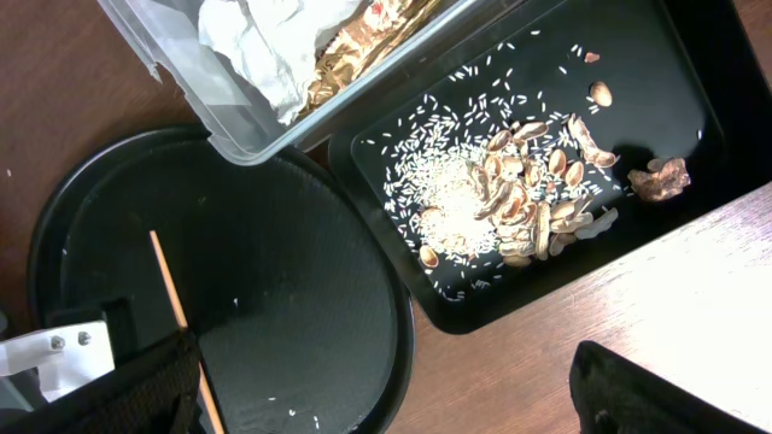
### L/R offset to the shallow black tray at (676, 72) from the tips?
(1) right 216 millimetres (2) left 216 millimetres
1

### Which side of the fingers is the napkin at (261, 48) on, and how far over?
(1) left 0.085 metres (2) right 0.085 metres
1

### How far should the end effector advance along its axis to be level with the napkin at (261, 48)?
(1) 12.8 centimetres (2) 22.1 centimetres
2

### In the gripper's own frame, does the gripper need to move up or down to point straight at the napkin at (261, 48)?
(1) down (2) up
2

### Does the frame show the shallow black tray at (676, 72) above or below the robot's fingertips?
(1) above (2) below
1

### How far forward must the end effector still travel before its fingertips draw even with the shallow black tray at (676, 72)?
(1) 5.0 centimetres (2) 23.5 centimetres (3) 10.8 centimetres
2

